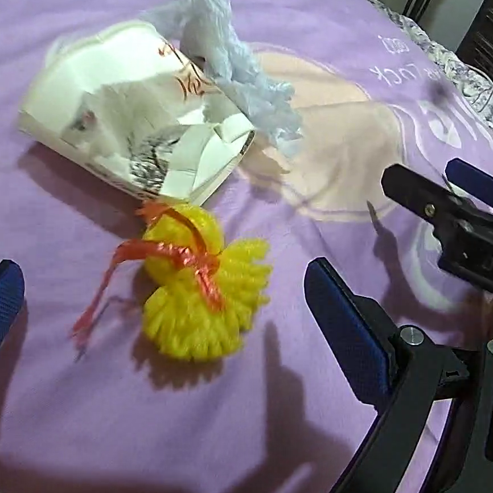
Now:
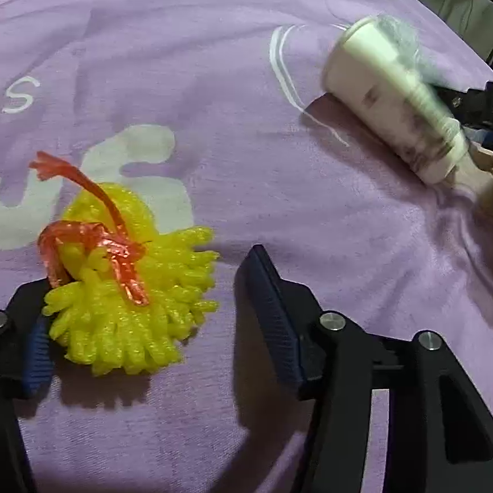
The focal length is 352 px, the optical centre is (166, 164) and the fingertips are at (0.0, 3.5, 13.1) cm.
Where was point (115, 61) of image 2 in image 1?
out of view
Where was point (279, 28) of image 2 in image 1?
[61, 37]
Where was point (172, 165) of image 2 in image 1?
out of view
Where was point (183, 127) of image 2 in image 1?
out of view
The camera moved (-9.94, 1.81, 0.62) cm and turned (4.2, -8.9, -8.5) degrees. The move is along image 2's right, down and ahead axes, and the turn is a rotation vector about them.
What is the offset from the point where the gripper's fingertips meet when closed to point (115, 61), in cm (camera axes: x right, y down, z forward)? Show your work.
In image 1: out of view, so can't triangulate
Estimated depth: about 18.7 cm
Right of the camera: about -2.8 cm
Down from the camera: about -5.7 cm
From the fingertips = (right, down, depth) - fingertips = (-2.8, -5.7, 18.7) - (0.0, 3.5, 13.1) = (-2.8, -9.2, 5.6) cm
Between the fingers? no
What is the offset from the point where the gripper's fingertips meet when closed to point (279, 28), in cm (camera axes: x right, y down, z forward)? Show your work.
In image 1: (61, 37)
Lens distortion: too large to triangulate
Estimated depth: about 23.0 cm
Right of the camera: about 8.1 cm
Down from the camera: about -9.8 cm
From the fingertips = (right, down, depth) - fingertips = (8.1, -9.8, 23.0) - (0.0, 3.5, 13.1) = (8.1, -13.3, 9.9) cm
Between the fingers? no
